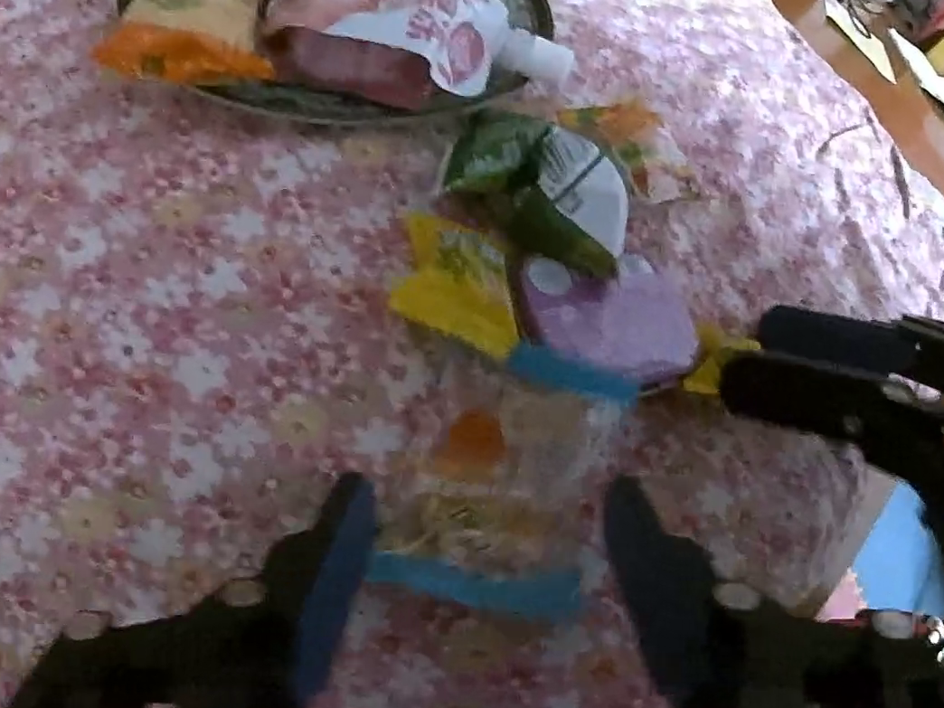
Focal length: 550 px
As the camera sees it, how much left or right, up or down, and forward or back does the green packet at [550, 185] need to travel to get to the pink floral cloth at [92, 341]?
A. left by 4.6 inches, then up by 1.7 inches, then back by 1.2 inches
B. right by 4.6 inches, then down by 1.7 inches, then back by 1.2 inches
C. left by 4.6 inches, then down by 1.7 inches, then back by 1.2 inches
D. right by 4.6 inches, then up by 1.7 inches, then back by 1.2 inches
C
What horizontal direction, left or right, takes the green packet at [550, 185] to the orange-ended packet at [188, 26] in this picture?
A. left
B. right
A
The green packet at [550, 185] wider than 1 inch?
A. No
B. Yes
B
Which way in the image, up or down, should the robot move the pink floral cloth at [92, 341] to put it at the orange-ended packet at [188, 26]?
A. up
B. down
A
